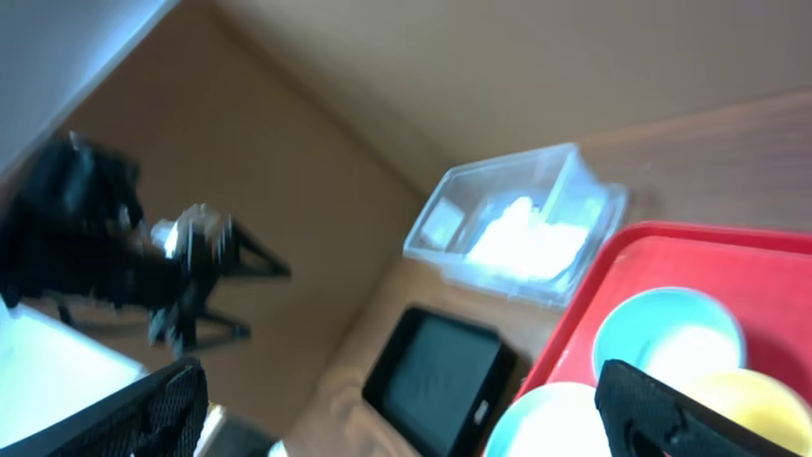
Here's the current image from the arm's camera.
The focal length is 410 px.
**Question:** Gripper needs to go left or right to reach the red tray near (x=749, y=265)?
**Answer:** Right.

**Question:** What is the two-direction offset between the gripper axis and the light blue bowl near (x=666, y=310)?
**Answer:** Right: 250mm; down: 162mm.

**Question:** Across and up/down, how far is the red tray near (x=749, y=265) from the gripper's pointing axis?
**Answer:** Right: 318mm; down: 117mm.

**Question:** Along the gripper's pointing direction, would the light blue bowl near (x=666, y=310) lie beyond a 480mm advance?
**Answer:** No.

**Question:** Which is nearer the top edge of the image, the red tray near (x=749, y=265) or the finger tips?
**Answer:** The red tray near (x=749, y=265).

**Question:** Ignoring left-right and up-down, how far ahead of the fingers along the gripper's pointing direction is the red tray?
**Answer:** Approx. 257mm.

